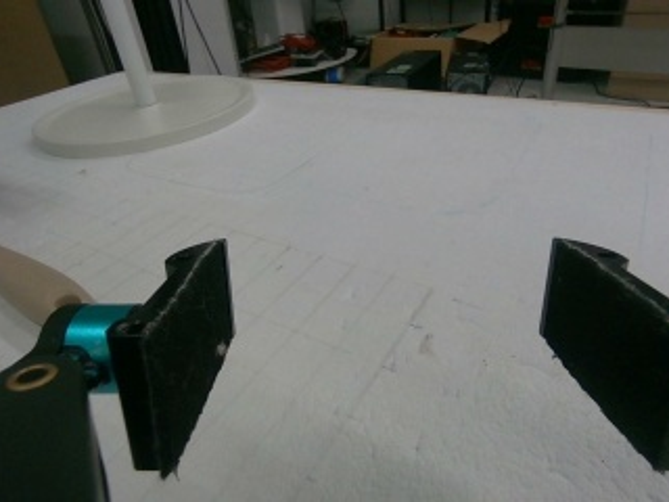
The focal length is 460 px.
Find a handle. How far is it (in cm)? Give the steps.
Pixel: (32, 285)
Endpoints: (9, 302), (36, 262)
Size in pixels = √((36 − 9)² + (302 − 262)²) = 48 px
Physical size ≈ 2.1 cm
Distance = focal length × physical size / size in pixels = 460 × 2.1 / 48 = 20.1 cm
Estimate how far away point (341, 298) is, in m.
0.20
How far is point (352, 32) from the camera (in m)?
3.38
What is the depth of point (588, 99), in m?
2.11
